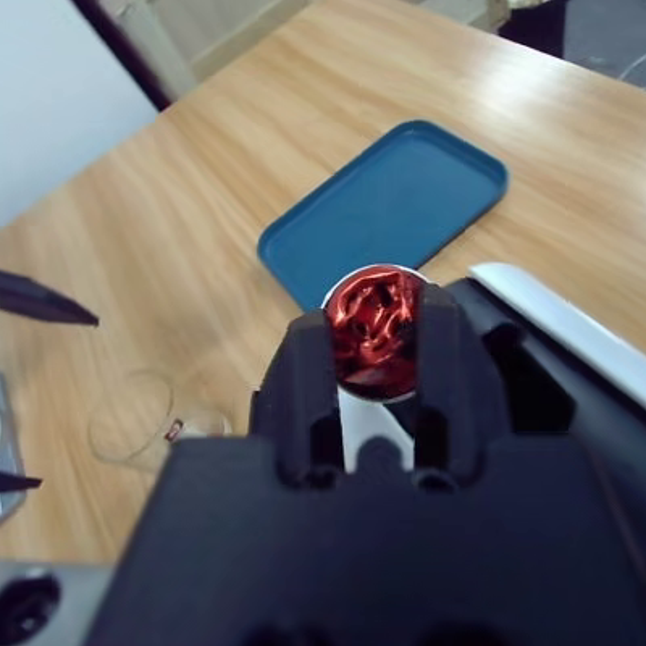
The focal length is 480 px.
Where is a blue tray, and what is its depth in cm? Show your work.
Pixel: (411, 194)
Endpoints: (287, 290), (472, 146)
Size in pixels = sqrt((472 - 287)**2 + (290 - 146)**2) = 234 px
Physical size ~ 24.1 cm
Distance from the camera = focal length * physical size / size in pixels = 480 * 24.1 / 234 = 49.4 cm
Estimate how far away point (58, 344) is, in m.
0.554
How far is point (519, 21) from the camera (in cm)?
145.9
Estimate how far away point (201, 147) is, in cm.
67.4
